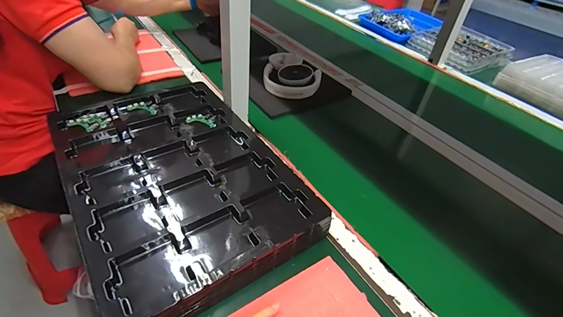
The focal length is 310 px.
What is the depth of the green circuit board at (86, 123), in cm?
58.3
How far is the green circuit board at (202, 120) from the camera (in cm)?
62.0
